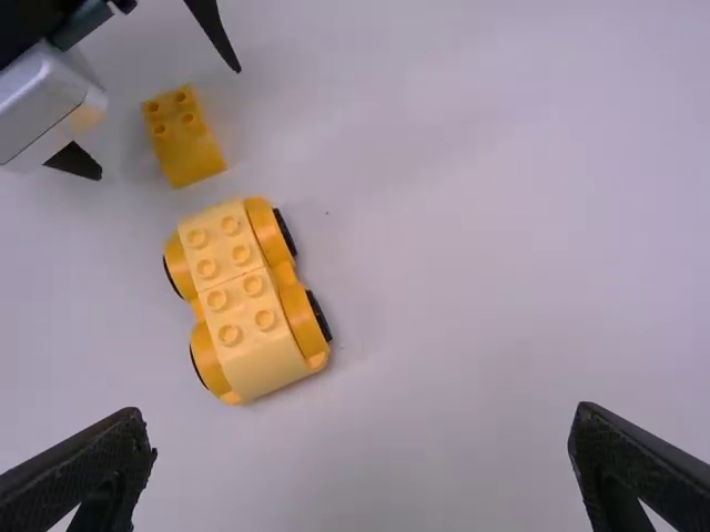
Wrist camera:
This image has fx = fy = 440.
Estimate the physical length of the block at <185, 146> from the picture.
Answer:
5.2cm
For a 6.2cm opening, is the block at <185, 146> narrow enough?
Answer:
Yes
